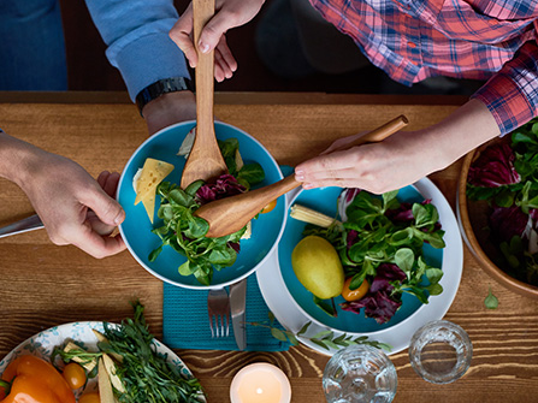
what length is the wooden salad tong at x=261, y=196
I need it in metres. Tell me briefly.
Estimated 0.276 m.
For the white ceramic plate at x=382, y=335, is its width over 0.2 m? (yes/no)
yes
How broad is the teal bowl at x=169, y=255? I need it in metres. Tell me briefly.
0.217 m or so.
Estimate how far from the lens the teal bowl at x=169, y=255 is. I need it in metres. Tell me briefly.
That's 1.043 m.
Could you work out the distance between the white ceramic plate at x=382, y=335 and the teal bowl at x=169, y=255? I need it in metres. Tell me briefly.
Roughly 0.305 m in a straight line.
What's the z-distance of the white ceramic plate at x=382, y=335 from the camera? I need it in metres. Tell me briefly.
That's 1.083 m.
